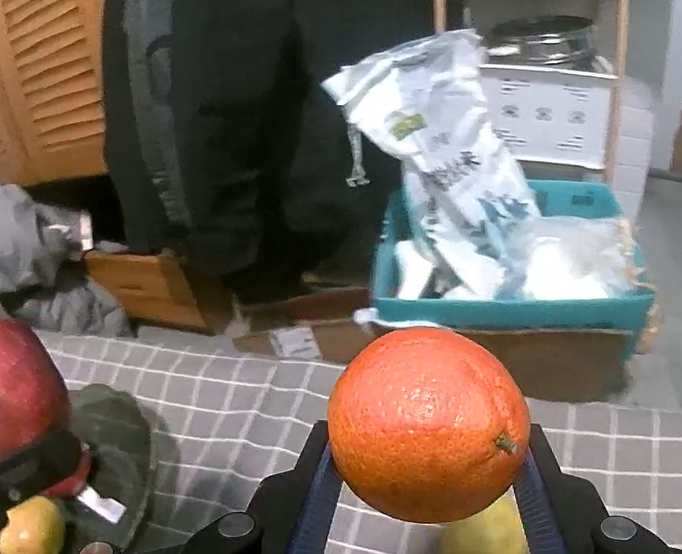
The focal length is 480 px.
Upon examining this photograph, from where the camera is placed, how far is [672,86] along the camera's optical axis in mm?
1199

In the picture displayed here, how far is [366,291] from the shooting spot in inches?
35.53

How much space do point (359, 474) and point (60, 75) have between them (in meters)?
0.97

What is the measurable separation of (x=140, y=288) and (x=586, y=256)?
0.92 metres

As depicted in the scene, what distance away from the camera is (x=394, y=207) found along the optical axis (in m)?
0.70

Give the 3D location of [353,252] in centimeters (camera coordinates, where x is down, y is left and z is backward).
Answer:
(-5.4, -2.7, -105.2)

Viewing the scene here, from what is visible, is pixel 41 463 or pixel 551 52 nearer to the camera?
pixel 41 463

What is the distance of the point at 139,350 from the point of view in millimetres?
534

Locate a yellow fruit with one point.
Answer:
(30,533)

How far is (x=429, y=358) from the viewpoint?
9.5 centimetres

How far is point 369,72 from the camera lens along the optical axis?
53.7cm

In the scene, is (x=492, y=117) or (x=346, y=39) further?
(x=492, y=117)

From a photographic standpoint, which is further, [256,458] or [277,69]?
[277,69]

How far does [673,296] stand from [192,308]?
1121 millimetres

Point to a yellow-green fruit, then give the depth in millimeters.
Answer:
(482, 545), 267 millimeters

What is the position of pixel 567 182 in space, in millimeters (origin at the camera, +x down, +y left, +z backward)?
(-157, -354, -694)

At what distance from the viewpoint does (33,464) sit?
0.14 metres

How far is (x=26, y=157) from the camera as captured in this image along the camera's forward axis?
91.6 cm

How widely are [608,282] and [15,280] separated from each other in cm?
107.8
